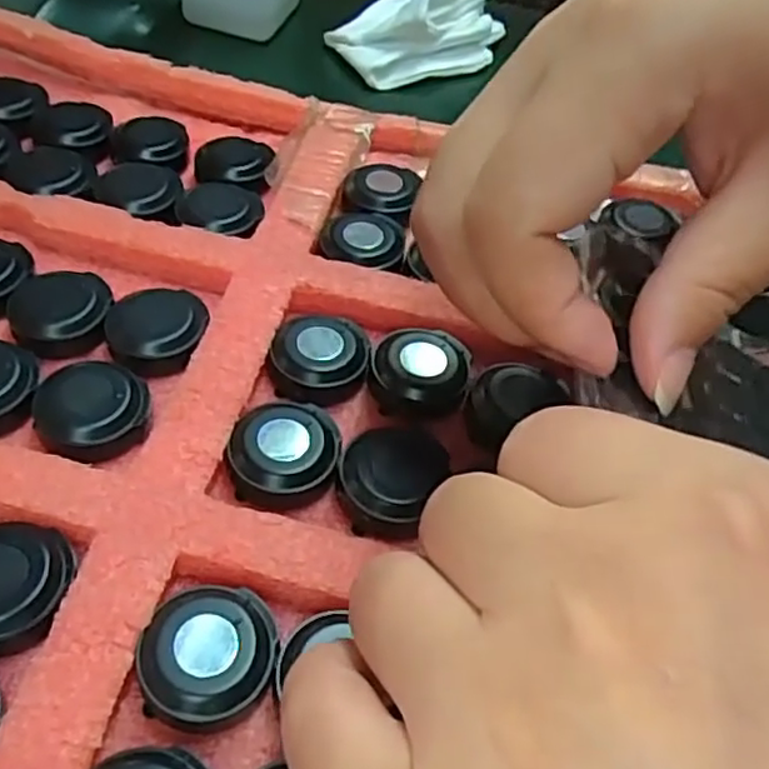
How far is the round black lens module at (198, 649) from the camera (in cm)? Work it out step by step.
Edges: (207, 586), (207, 731)
Real span ≈ 3.2 cm
Span in the image = 731 − 586 = 145 px
Focal length ≈ 760 px
Depth = focal length × real span / span in the image = 760 × 3.2 / 145 = 16.8 cm
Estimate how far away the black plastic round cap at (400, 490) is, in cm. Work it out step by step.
Edges: (337, 473), (451, 473)
Real span ≈ 3.0 cm
Span in the image = 451 − 337 = 114 px
Depth = focal length × real span / span in the image = 760 × 3.0 / 114 = 20.0 cm
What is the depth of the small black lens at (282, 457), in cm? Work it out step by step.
Edges: (224, 452), (340, 452)
Real span ≈ 3.2 cm
Span in the image = 340 − 224 = 116 px
Depth = focal length × real span / span in the image = 760 × 3.2 / 116 = 21.0 cm
